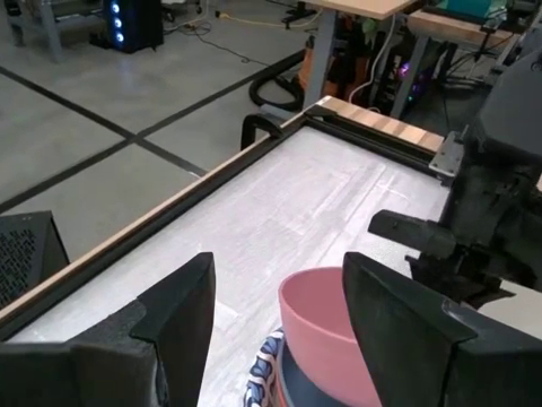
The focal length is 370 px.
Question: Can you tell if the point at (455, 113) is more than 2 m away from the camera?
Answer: Yes

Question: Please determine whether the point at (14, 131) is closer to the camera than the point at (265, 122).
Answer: No

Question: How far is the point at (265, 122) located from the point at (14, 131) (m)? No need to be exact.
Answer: 2.4 m

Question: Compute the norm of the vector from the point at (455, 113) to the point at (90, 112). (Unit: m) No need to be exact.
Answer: 2.9 m

